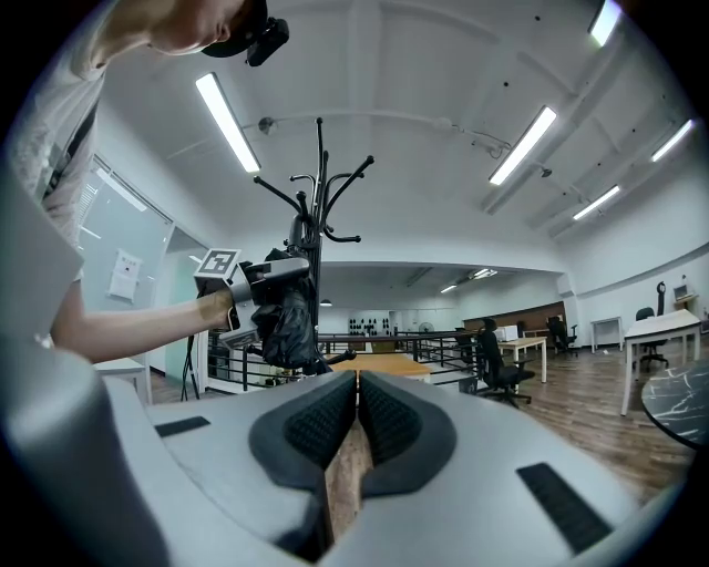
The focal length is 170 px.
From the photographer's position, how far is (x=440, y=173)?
7.485ft

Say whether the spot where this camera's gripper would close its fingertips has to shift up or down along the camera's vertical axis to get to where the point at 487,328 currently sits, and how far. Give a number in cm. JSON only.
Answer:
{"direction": "down", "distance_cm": 49.9}

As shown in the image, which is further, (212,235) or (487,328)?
(212,235)

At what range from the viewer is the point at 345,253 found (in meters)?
2.67

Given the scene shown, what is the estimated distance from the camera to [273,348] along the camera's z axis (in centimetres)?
22.1

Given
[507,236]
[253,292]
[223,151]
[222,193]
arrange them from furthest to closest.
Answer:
[507,236], [222,193], [223,151], [253,292]

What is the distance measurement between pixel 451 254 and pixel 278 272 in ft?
10.20

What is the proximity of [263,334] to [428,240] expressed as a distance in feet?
10.00

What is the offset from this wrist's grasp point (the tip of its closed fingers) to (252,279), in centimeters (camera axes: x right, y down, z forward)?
(-15.7, -6.1, 13.3)

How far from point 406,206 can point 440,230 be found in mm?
789

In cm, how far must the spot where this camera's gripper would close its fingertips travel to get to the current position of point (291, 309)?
17.5

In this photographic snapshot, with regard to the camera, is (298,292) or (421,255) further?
(421,255)

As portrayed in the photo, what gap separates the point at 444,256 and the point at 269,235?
3.13m

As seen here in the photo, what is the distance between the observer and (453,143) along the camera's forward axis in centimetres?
185.6

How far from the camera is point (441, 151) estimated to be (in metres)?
1.97

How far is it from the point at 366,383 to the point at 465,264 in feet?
10.73

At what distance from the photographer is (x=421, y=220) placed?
2.90m

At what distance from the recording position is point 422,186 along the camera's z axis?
2497 mm

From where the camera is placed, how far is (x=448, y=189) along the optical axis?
2.56 metres

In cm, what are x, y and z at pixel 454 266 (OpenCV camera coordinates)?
(176.7, -32.5, 272.6)

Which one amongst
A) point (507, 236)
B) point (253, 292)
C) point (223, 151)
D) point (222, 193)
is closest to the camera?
point (253, 292)

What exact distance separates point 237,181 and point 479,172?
158.04 inches

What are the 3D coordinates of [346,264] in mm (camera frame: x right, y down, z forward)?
(-157, -332, 2702)

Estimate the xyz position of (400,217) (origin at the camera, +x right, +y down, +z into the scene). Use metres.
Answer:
(0.813, -1.221, 2.871)

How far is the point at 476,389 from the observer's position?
2.10m

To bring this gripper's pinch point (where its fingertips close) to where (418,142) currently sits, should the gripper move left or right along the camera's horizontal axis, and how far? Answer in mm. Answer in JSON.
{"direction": "right", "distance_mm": 896}

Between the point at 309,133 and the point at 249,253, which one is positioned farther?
the point at 249,253
